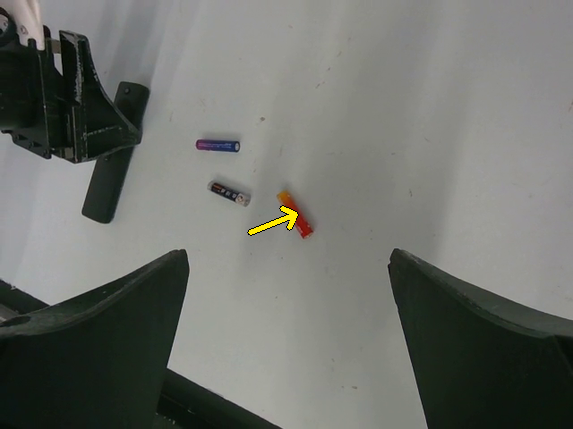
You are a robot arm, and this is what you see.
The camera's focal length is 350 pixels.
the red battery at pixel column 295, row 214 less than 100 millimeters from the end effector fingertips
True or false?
false
